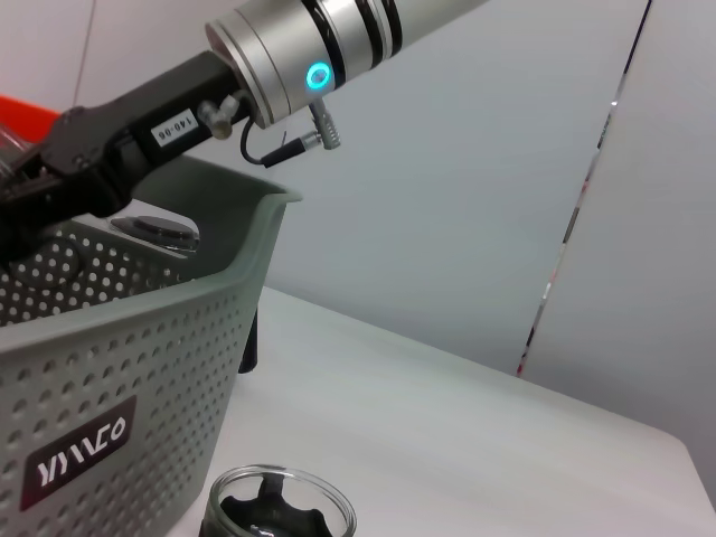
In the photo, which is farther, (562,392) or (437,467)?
(562,392)

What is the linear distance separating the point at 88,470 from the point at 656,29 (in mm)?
804

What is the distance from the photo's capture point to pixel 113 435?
0.260 meters

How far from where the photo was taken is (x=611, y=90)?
828 mm

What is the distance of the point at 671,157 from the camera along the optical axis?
0.822 metres

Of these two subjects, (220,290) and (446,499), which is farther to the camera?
(446,499)

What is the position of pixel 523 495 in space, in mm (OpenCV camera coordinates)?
(133, 172, 531)

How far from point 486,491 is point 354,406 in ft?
0.460

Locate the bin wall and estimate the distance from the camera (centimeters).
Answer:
(135, 370), 26.0 centimeters

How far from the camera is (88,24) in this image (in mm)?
832

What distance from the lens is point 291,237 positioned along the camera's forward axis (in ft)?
3.122

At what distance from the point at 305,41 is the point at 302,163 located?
0.585 m

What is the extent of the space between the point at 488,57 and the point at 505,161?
13.1 centimetres

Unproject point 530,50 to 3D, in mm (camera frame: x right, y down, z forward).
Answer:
(221, -274, 844)

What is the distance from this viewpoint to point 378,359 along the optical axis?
752mm

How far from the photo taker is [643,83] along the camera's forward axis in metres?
0.819

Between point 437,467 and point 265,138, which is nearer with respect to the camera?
point 437,467

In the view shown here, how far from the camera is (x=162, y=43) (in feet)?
2.678
